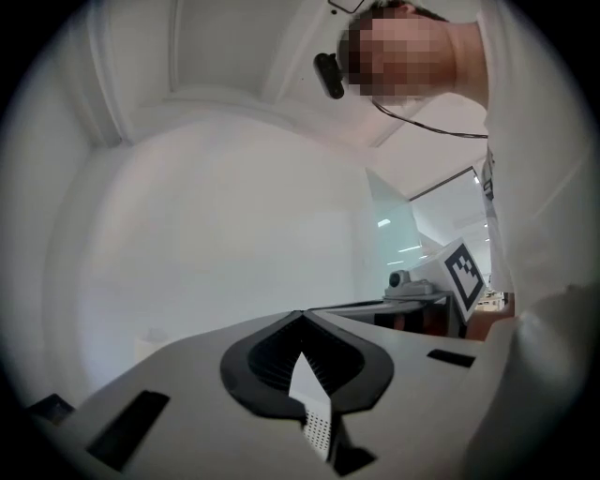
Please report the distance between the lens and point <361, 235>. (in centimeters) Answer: 102.4
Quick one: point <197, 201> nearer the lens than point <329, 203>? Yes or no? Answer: Yes
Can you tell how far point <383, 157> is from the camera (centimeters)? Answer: 180.8
